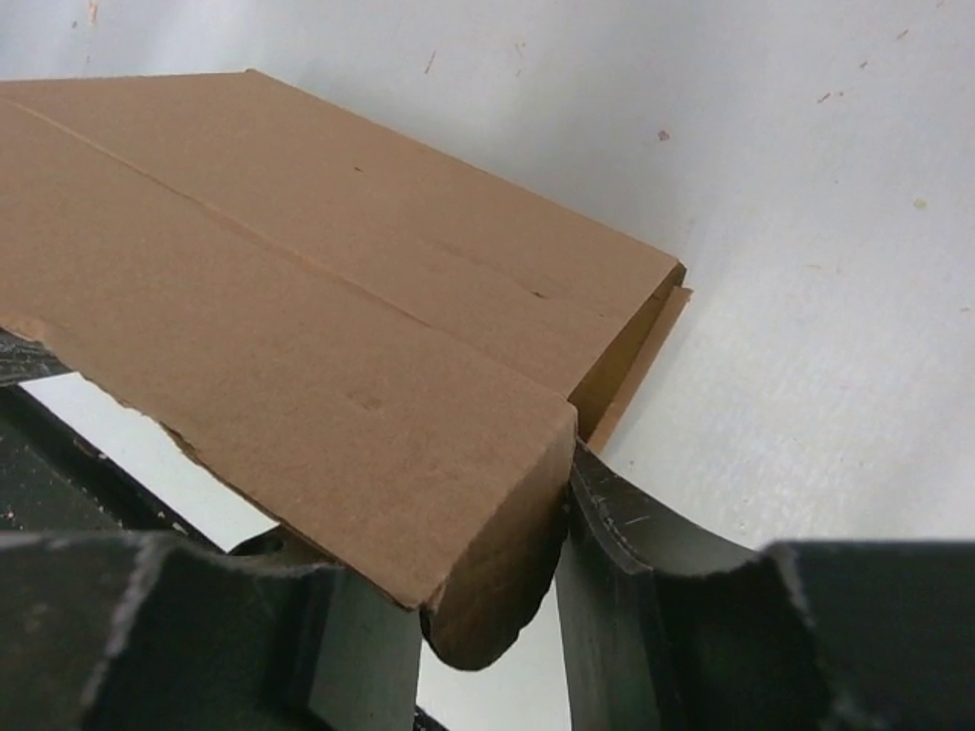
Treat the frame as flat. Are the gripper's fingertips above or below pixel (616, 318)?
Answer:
below
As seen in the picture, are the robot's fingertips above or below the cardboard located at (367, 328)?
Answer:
below
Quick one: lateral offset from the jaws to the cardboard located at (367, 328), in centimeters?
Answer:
2.2 left
